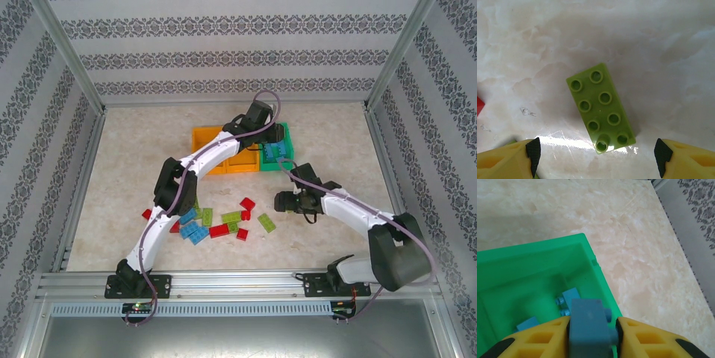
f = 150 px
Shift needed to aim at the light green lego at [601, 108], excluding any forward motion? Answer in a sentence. Lining the jaws up with the light green lego at [601, 108] requires a translation of 0.4 cm to the right and 1.5 cm up.
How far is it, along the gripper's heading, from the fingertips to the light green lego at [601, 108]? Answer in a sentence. Along the gripper's pointing direction, the light green lego at [601, 108] lies ahead of the fingertips by 2.1 cm.
